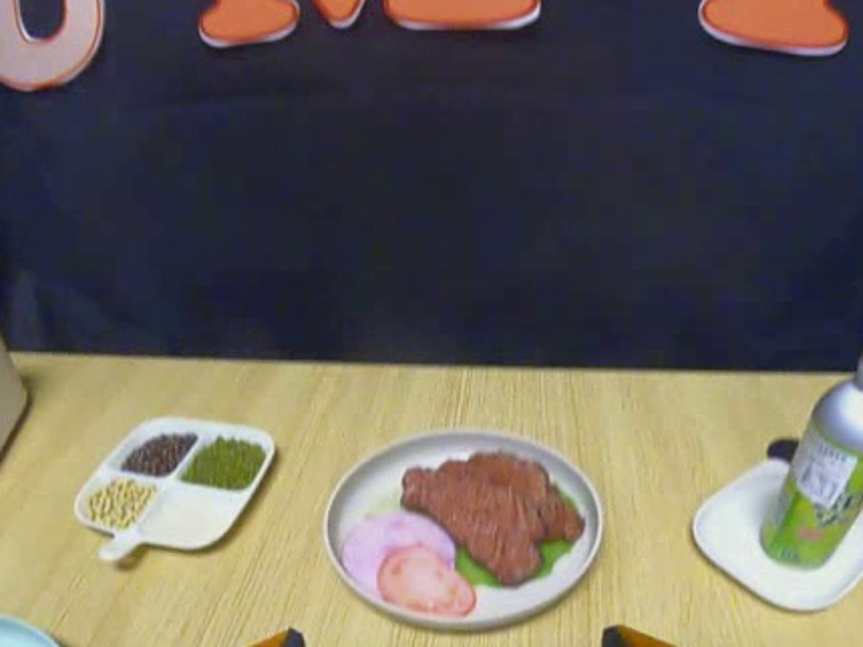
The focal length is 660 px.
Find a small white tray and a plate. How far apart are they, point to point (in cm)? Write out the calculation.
Small white tray: pixel (729, 523), depth ≈ 49.2 cm
Plate: pixel (371, 487), depth ≈ 53.8 cm
Offset across the image ≈ 29.4 cm
Depth offset = 53.8 - 49.2 = 4.6 cm
Distance = sqrt(offset across the image^2 + depth offset^2) = sqrt(29.4^2 + 4.6^2) = 29.8 cm
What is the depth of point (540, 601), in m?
0.409
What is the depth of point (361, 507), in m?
0.521
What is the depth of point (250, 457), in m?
0.584
